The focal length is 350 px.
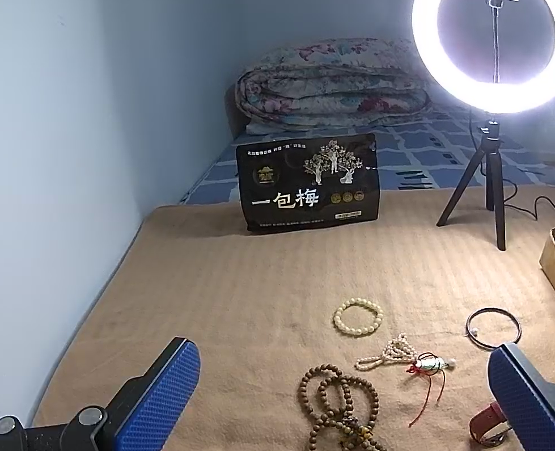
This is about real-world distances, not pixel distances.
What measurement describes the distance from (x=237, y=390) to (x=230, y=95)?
1143 millimetres

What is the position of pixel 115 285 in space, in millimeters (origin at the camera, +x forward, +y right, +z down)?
(532, -274, 93)

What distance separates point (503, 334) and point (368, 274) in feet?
0.667

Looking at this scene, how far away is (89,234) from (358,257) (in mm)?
437

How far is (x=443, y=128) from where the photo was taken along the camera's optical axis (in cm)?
113.4

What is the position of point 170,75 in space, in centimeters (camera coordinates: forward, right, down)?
(79.8, -28.2, -37.5)

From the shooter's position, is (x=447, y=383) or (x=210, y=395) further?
(x=210, y=395)

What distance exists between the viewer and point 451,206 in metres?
0.541

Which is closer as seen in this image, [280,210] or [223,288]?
[223,288]

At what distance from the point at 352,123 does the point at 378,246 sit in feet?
2.603

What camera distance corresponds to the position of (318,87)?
1.154m

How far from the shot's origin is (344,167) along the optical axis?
56.8cm

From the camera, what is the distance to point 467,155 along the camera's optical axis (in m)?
0.863

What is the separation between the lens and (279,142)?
0.562 meters

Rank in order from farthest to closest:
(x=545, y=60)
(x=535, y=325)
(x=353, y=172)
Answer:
(x=353, y=172) > (x=545, y=60) > (x=535, y=325)

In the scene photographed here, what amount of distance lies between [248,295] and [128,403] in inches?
15.57

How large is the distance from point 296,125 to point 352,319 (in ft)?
3.102

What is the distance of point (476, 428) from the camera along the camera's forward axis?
0.214 metres

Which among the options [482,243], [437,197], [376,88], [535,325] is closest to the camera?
[535,325]

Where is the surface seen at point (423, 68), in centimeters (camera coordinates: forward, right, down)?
(104.3, 47.8, -55.0)

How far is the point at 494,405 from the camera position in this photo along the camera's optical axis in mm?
213

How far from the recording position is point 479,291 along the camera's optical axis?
1.303 ft

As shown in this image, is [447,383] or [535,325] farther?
[535,325]
